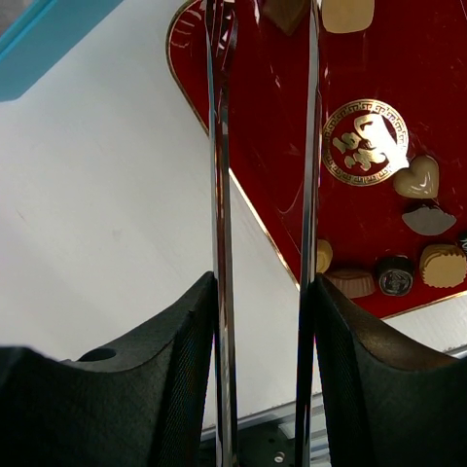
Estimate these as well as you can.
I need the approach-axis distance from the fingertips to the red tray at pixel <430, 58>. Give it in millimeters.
134 millimeters
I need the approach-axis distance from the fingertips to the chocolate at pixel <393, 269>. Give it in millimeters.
68 millimeters
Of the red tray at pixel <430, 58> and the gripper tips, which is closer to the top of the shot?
the red tray at pixel <430, 58>
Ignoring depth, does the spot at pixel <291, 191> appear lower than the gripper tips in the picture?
no
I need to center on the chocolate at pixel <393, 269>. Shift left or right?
right
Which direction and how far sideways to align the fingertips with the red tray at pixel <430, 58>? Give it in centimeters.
right by 9.5 centimeters
